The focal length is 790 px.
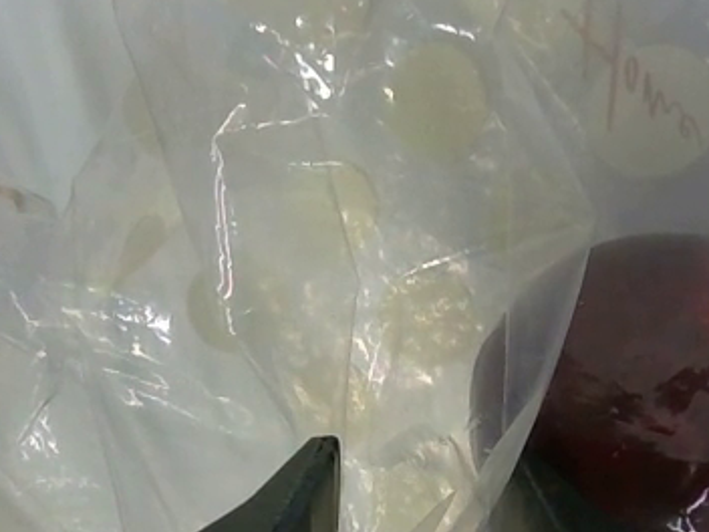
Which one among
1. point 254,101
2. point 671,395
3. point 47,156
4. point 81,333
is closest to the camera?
point 671,395

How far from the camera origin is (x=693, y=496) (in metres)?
0.144

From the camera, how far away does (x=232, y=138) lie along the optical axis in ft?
0.812

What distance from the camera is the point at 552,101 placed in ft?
0.678

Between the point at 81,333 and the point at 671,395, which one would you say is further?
the point at 81,333

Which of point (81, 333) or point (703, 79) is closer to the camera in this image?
point (703, 79)

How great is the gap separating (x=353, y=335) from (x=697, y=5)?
0.428 ft

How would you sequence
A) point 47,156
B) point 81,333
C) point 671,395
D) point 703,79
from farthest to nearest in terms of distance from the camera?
1. point 81,333
2. point 47,156
3. point 703,79
4. point 671,395

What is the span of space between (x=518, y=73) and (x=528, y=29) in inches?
0.43

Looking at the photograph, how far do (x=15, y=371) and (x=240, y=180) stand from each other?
12.4 cm

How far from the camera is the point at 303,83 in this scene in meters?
0.235

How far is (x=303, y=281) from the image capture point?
0.820 feet

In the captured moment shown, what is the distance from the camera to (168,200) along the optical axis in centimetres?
26.1

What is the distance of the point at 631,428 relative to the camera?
0.488 ft

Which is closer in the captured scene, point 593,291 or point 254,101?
point 593,291

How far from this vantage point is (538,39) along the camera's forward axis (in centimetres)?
20.5

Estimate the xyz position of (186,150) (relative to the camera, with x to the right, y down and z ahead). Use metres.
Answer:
(-0.051, -0.035, 0.254)

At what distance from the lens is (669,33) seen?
0.189 metres

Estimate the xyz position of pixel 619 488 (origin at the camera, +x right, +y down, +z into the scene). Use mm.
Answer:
(51, 43, 146)

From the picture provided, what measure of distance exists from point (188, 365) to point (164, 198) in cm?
5.7

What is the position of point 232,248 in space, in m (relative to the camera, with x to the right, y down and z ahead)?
(-0.038, -0.005, 0.257)

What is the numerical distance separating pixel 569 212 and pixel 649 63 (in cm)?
4.1

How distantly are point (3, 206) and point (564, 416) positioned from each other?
0.686 ft
